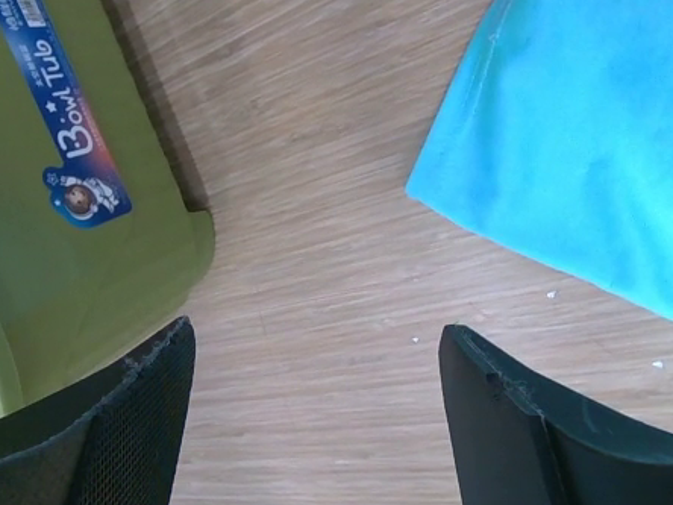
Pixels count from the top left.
**Question:** Distance of the point at 14,76 relative to the point at 71,340, in centimeters? Reply in plain English.
**Answer:** The 3D distance between the point at 71,340 and the point at 14,76 comes to 12.3 cm.

**Question:** Camera distance of the point at 71,340, in centimeters? Reply in plain English.
**Answer:** Measured from the camera, the point at 71,340 is 27.1 cm away.

**Question:** Tell me the distance from the viewpoint to the point at 14,76. (Unit: centimeters) Reply in plain English.
**Answer:** The point at 14,76 appears at a camera distance of 26.9 cm.

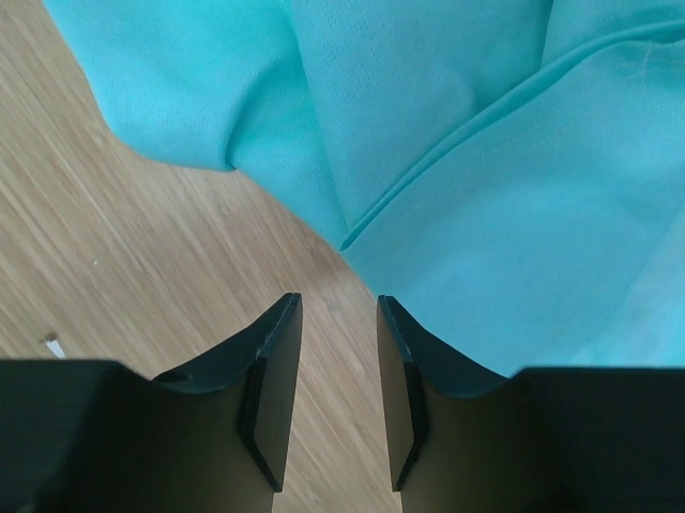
**Question:** Distance of the point at 119,115 relative to the point at 304,324, in centimeters? Reply in plain English.
**Answer:** The 3D distance between the point at 304,324 and the point at 119,115 comes to 13.0 cm.

**Question:** Camera distance of the point at 218,273, in centimeters? Reply in plain English.
**Answer:** Measured from the camera, the point at 218,273 is 21.7 cm away.

**Question:** Tell me the distance from the viewpoint to the point at 119,115. (Unit: centimeters) Reply in plain English.
**Answer:** The point at 119,115 appears at a camera distance of 15.7 cm.

